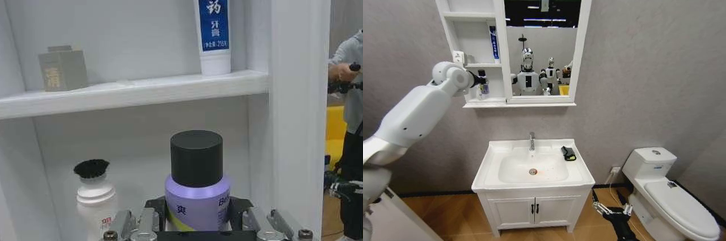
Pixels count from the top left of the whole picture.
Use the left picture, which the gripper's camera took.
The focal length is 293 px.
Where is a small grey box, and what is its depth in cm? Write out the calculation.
Location: (64, 69)
Edge pixels: (41, 71), (85, 65)
Apparent size = √((85 - 41)² + (71 - 65)²) = 44 px
True size ≈ 4.3 cm
Distance from the camera = focal length · true size / apparent size = 293 · 4.3 / 44 = 28.6 cm
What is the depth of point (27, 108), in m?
0.262
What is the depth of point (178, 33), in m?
0.322
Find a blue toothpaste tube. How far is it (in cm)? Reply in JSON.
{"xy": [211, 12], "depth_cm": 28.6}
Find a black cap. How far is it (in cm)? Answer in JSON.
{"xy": [196, 159], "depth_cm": 17.0}
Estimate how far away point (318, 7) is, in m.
0.236
